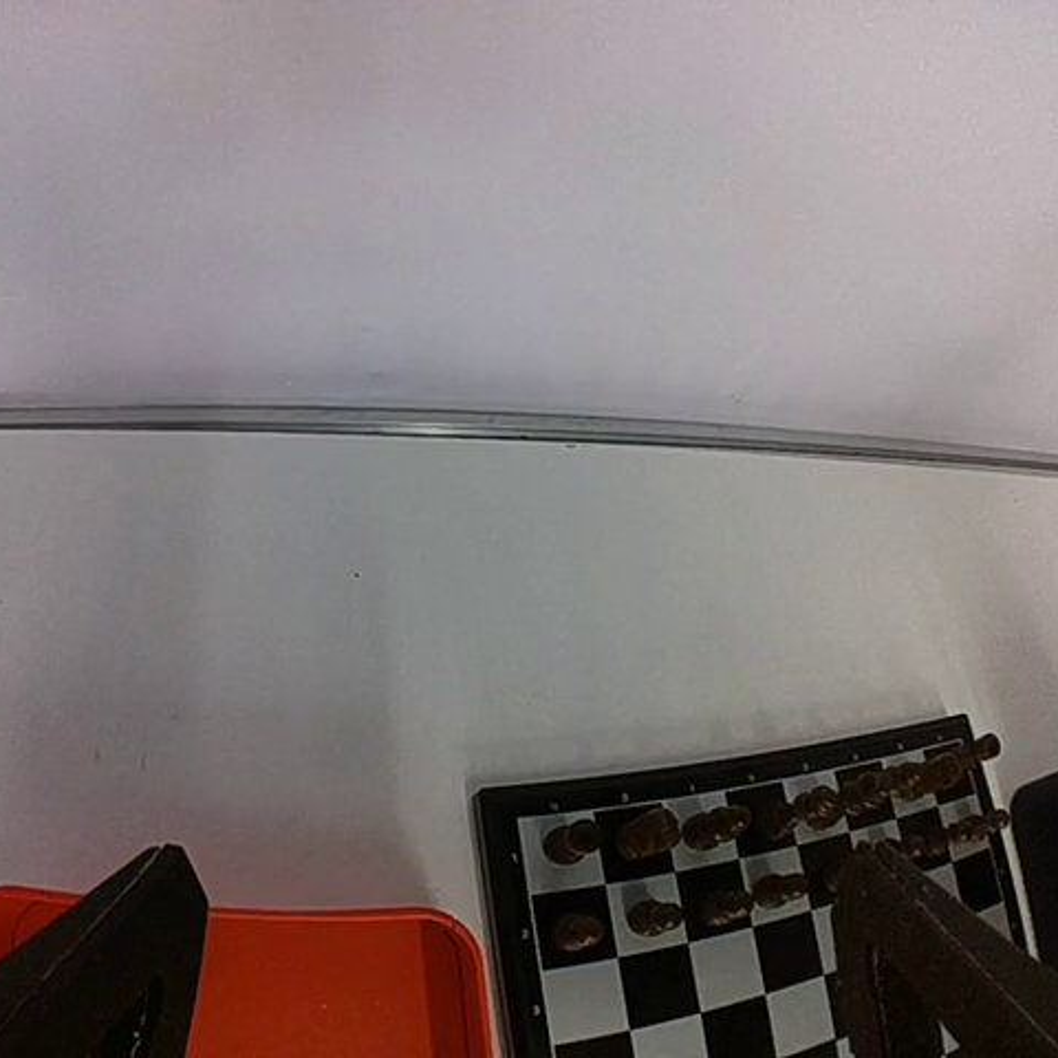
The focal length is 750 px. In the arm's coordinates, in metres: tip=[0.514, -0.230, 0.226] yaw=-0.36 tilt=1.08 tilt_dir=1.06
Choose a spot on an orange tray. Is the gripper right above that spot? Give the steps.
Orange tray: pixel (340, 981)
Where the gripper would land: (377, 949)
Offset right in the picture ~ -0.014 m
Offset up in the picture ~ -0.015 m
Picture right, in the arm's axes = (cos(yaw), sin(yaw)) = (cos(-0.36), sin(-0.36)) = (0.936, -0.352)
Picture up, in the arm's axes = (-sin(yaw), cos(yaw)) = (0.352, 0.936)
Move = offset right * picture right + offset up * picture up = -0.014 * (0.936, -0.352) + (-0.015) * (0.352, 0.936) = (-0.018, -0.009) m
Target = tip + move = (0.514, -0.230) + (-0.018, -0.009) = (0.496, -0.239) m
Length of the move = sqrt((-0.018)**2 + (-0.009)**2) = 0.02012 m
Lined up (within 0.02 m)? 0.02012 >= 0.02, so no
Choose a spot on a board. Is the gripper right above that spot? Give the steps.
Board: pixel (746, 990)
Where the gripper would land: (377, 949)
Offset right in the picture ~ 0.152 m
Offset up in the picture ~ -0.021 m
Picture right, in the arm's axes = (cos(yaw), sin(yaw)) = (cos(-0.36), sin(-0.36)) = (0.936, -0.352)
Picture up, in the arm's axes = (-sin(yaw), cos(yaw)) = (0.352, 0.936)
Move = offset right * picture right + offset up * picture up = 0.152 * (0.936, -0.352) + (-0.021) * (0.352, 0.936) = (0.135, -0.073) m
Target = tip + move = (0.514, -0.230) + (0.135, -0.073) = (0.649, -0.303) m
Length of the move = sqrt(0.135**2 + (-0.073)**2) = 0.153 m
Lined up (within 0.02 m)? 0.153 >= 0.02, so no
